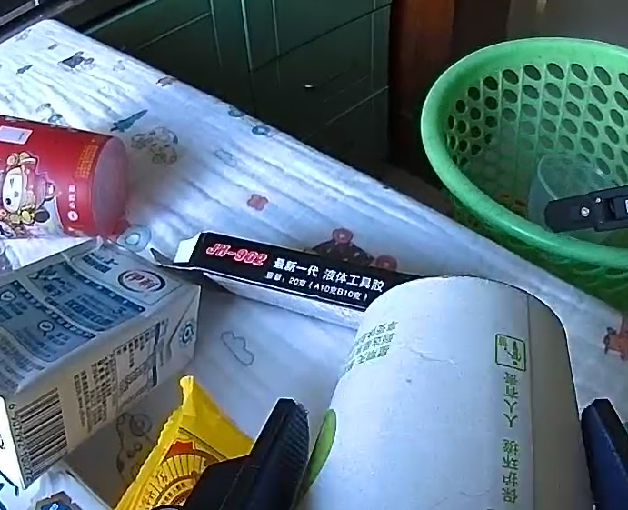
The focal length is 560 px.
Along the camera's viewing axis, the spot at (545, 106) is 48.7 cm out.
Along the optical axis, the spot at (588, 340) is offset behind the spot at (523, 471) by 14.8 cm.
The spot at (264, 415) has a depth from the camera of 22.9 cm.
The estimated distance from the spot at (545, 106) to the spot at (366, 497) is 48.8 cm.
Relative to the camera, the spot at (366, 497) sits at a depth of 8.5 cm.
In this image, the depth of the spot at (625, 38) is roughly 207.3 cm.
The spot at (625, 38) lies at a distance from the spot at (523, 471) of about 258.6 cm.
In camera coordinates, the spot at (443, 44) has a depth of 116.2 cm.
